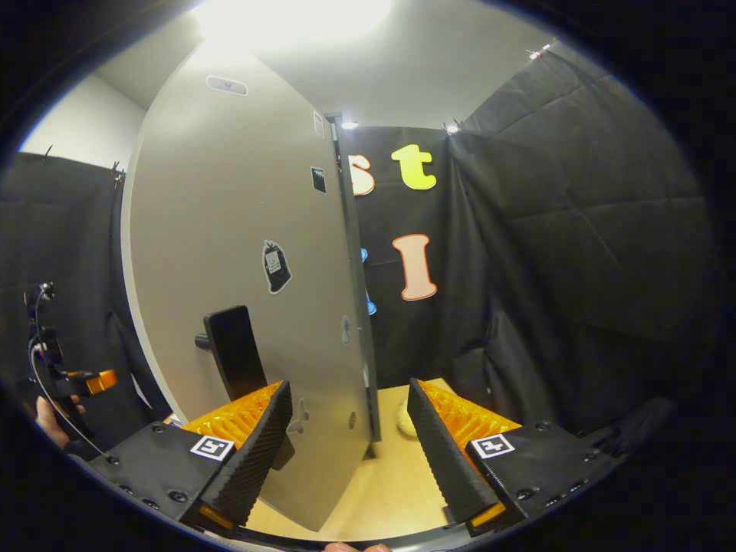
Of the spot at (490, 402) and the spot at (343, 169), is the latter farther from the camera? Nope
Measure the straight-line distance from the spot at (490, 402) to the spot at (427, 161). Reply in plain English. Straight line: 137.9 cm.
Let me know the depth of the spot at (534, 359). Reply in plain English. The camera is 74.0 cm from the spot at (534, 359).
